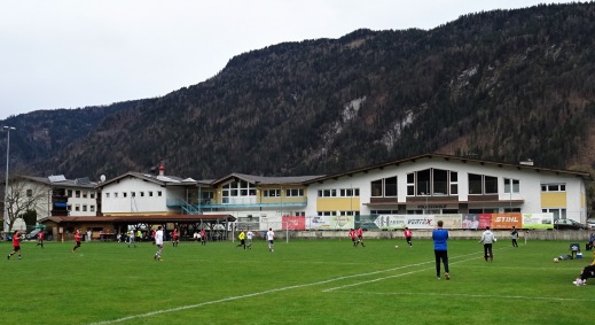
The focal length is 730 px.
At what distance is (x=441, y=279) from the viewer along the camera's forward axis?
2515 cm

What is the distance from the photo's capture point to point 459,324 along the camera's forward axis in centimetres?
1479

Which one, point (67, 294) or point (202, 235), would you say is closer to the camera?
point (67, 294)

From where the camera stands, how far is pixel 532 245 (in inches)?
2302

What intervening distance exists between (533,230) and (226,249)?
32.3 meters

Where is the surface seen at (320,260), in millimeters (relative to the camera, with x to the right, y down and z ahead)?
(1202, 5111, 38469)

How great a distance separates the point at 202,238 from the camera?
7205 centimetres

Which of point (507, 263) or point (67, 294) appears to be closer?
point (67, 294)

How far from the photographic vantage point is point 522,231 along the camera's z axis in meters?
71.5

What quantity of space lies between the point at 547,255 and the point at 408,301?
25947 mm

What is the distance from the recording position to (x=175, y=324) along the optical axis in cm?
1499

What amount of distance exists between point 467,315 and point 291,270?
601 inches

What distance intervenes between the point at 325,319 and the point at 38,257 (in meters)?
33.7

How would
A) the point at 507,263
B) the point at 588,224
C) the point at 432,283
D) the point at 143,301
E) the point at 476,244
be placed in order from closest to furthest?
the point at 143,301 < the point at 432,283 < the point at 507,263 < the point at 476,244 < the point at 588,224

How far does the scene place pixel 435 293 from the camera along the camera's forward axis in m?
20.6

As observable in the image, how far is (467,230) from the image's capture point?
7441 cm

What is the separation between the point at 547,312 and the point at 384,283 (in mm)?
8187

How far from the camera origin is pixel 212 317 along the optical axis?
52.6ft

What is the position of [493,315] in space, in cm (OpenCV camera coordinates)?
(429, 334, 1606)

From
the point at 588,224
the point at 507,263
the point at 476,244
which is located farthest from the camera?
the point at 588,224

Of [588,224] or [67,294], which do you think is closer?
[67,294]

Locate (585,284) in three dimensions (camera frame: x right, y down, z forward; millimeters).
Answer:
(8967, 3788, 22861)

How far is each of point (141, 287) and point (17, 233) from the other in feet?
71.8
